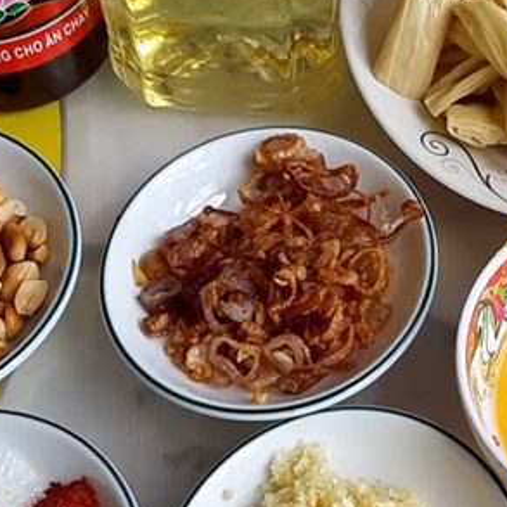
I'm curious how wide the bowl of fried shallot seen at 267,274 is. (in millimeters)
~107 mm
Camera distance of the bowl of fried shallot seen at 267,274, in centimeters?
~60.1 cm
